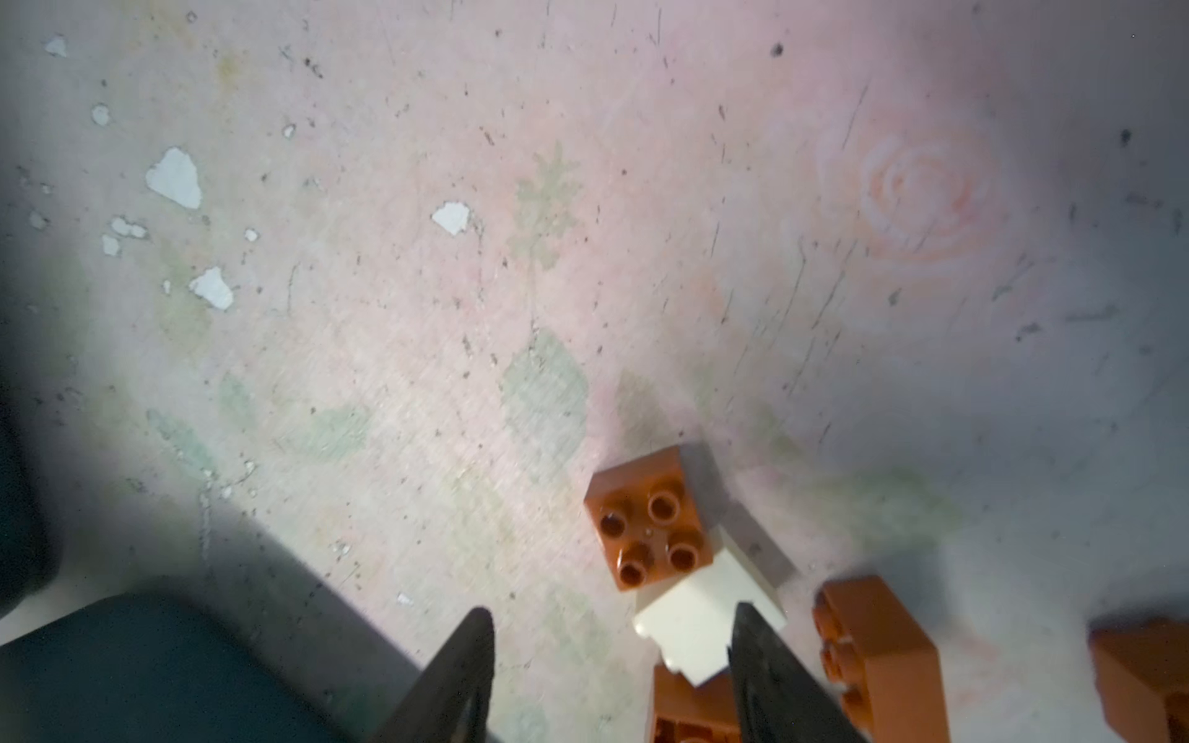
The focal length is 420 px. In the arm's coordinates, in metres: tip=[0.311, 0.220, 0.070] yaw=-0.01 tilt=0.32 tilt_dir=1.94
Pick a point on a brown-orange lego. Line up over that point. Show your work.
Brown-orange lego: at (638, 501)
Spot straight below the gripper: (612, 546)
Gap right in the picture: about 0.008 m
Gap up in the picture: about 0.012 m
Picture right, in the arm's axes = (cos(yaw), sin(yaw)) = (cos(-0.01), sin(-0.01)) = (1.000, -0.010)
Picture up, in the arm's axes = (-sin(yaw), cos(yaw)) = (0.010, 1.000)
Move = gap right * picture right + gap up * picture up = 0.008 * (1.000, -0.010) + 0.012 * (0.010, 1.000) = (0.008, 0.012) m
Goal = tip + move = (0.311, 0.220) + (0.008, 0.012) = (0.319, 0.232) m
Distance to move = sqrt(0.008^2 + 0.012^2) = 0.014 m
Lined up to begin with (within 0.02 m)? 0.014 < 0.02, so yes
